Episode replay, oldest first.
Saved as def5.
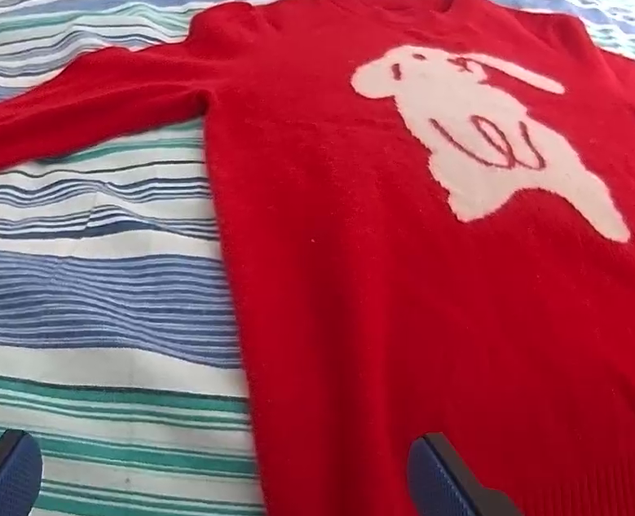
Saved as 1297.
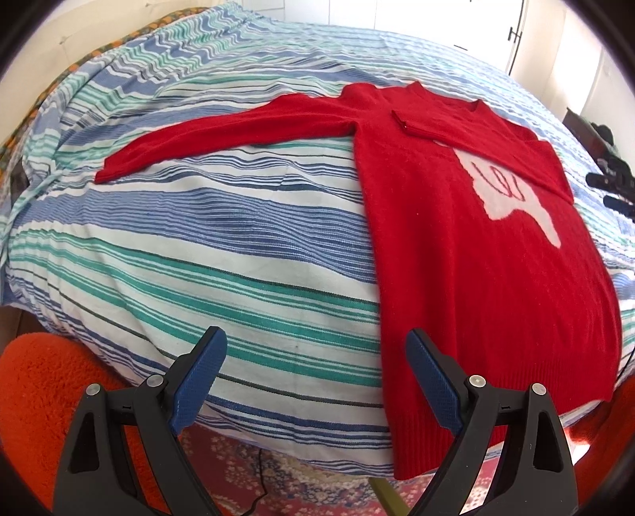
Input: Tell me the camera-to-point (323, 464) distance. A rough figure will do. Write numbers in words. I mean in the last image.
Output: one hundred eight millimetres
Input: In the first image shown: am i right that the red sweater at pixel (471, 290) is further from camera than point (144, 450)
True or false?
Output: true
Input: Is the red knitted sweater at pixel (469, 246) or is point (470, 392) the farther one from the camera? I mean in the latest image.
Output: the red knitted sweater at pixel (469, 246)
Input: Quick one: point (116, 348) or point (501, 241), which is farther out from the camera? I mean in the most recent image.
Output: point (501, 241)
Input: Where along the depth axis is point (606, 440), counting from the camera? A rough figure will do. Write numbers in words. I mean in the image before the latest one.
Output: one hundred sixty-one millimetres
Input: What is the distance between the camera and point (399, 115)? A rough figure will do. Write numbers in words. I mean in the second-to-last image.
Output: two hundred eighty-nine millimetres
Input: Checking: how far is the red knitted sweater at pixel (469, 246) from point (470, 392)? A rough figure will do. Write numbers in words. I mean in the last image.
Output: one hundred sixteen millimetres
